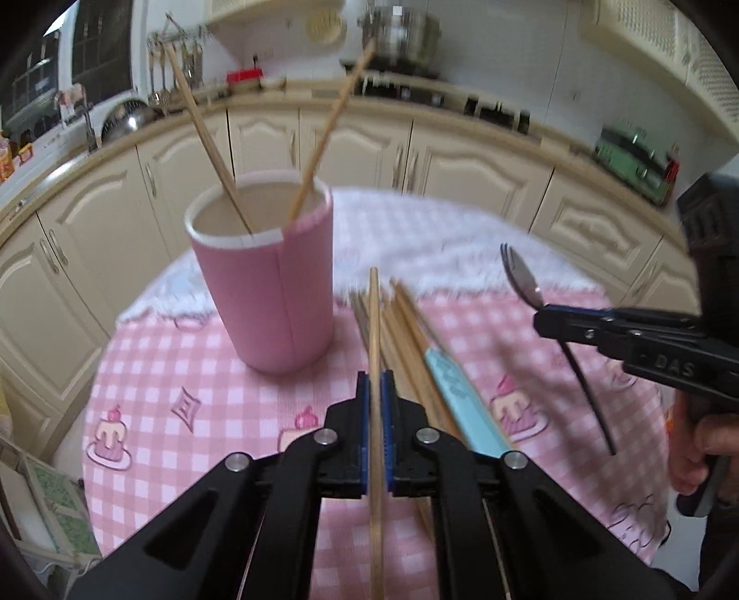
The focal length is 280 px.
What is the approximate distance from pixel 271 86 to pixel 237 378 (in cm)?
166.9

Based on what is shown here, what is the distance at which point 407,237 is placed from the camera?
1.003 ft

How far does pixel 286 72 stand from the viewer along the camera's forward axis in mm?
1144

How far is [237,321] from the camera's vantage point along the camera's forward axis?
148mm

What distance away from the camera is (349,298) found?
0.24 metres

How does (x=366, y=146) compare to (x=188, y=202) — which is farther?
(x=188, y=202)

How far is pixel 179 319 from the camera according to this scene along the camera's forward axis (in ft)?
0.68

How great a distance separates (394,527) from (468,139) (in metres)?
0.80

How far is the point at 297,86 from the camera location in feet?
3.91

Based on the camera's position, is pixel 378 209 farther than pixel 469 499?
Yes

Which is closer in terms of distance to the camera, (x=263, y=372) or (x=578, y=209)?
(x=263, y=372)

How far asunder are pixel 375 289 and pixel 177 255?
1.20 m

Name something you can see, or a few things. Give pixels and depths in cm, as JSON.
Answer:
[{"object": "single wooden chopstick", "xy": [374, 333], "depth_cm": 14.1}, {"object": "light blue utensil", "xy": [467, 406], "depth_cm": 16.9}, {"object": "round worktop", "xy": [194, 378], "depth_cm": 17.4}]

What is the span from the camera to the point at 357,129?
2.438 feet

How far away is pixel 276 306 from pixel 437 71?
4.117 feet

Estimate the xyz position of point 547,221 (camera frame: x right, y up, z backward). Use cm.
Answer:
(49.2, 24.5, -66.4)

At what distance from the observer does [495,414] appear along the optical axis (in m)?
0.18

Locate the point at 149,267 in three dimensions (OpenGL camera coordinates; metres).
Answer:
(-0.887, 0.167, -0.868)
